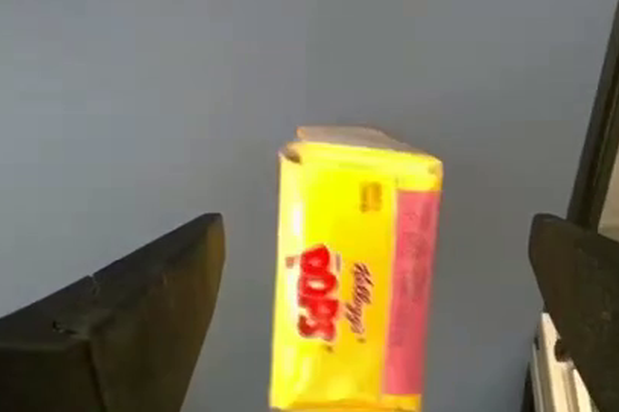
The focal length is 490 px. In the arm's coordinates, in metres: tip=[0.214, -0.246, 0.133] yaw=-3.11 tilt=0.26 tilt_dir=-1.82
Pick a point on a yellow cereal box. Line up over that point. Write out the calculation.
Yellow cereal box: pixel (358, 181)
Spot straight below the gripper: (367, 215)
Gap right in the picture ≈ -0.003 m
Gap up in the picture ≈ 0.009 m
Picture right, in the arm's axes = (cos(yaw), sin(yaw)) = (cos(-3.11), sin(-3.11)) = (-1.000, -0.032)
Picture up, in the arm's axes = (-sin(yaw), cos(yaw)) = (0.032, -1.000)
Move = gap right × picture right + gap up × picture up = -0.003 × (-1.000, -0.032) + 0.009 × (0.032, -1.000) = (0.003, -0.009) m
Goal = tip + move = (0.214, -0.246) + (0.003, -0.009) = (0.217, -0.255) m
Length of the move = √(0.003² + (-0.009)²) = 0.009 m
Lined up before moving (within 0.02 m)? 0.009 < 0.02, so yes
